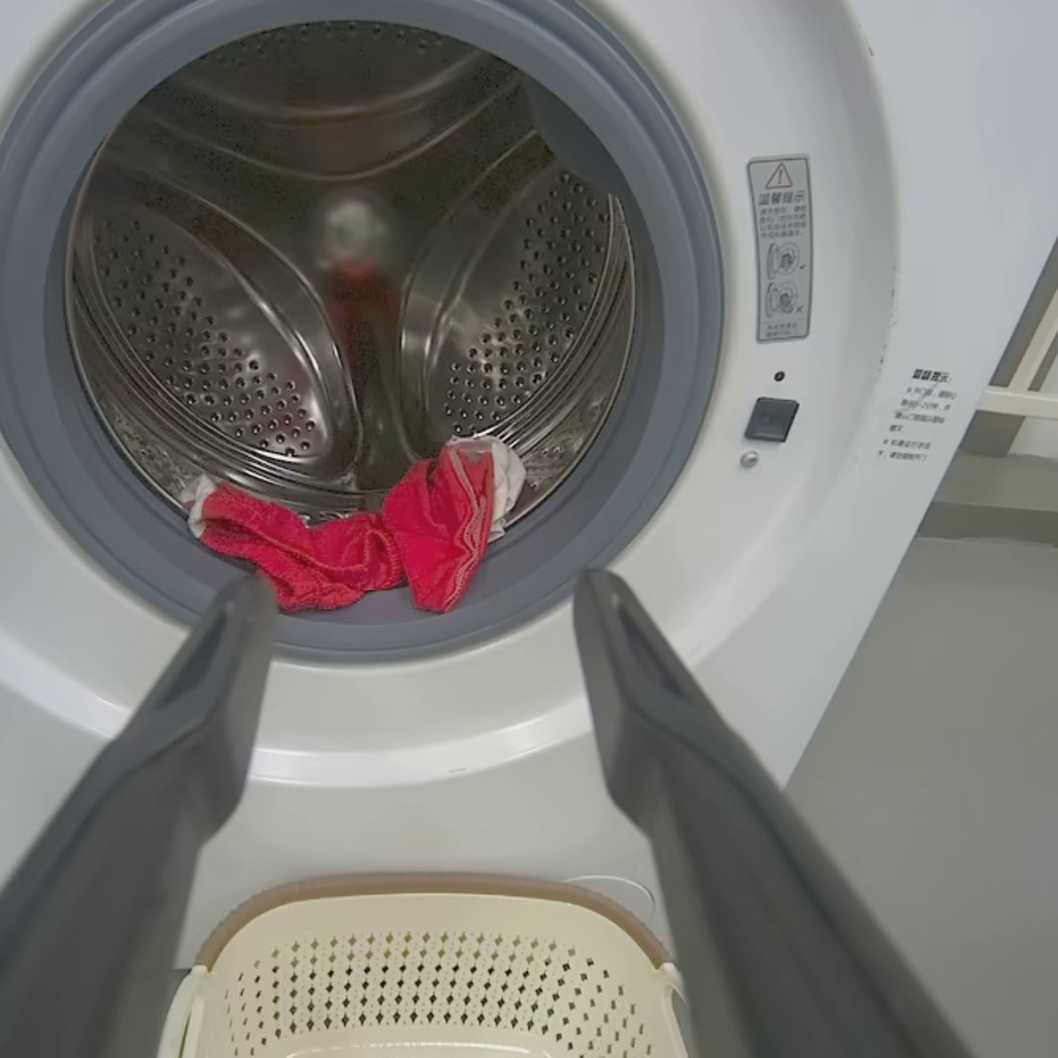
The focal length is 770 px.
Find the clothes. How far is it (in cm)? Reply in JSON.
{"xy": [359, 536], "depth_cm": 47.3}
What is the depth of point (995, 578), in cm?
119.1
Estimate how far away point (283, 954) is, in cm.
46.3
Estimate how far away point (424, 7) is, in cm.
27.2
